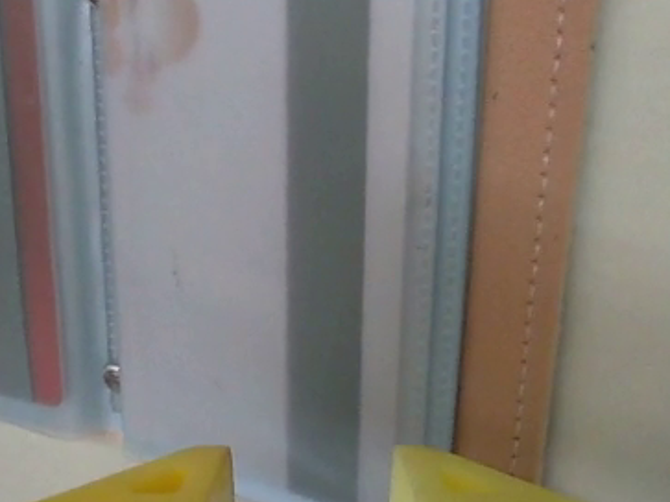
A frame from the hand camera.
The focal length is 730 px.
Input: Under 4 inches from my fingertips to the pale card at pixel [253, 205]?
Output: Yep
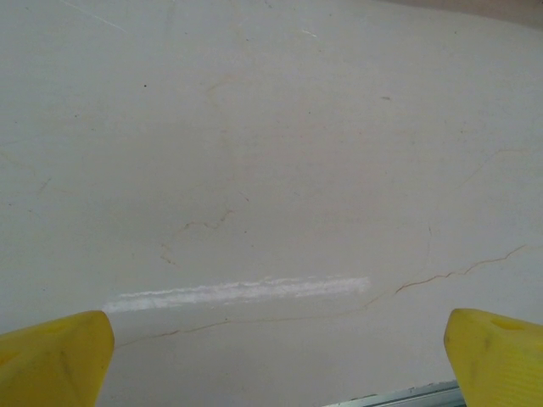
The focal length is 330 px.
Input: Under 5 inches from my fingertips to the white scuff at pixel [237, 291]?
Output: Yep
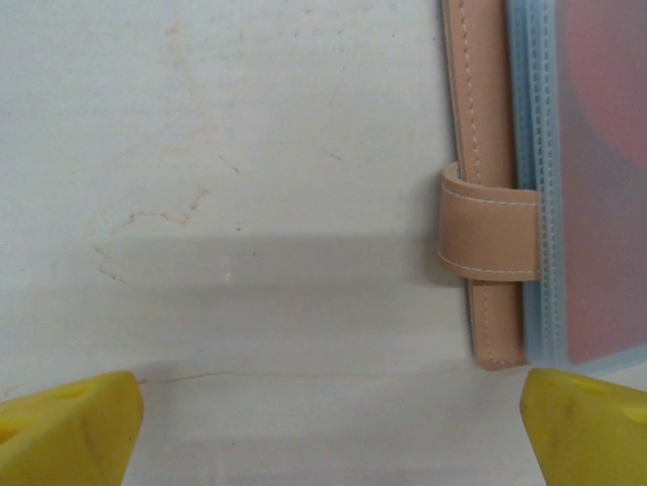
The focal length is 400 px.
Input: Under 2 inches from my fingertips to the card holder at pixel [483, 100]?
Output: Nope
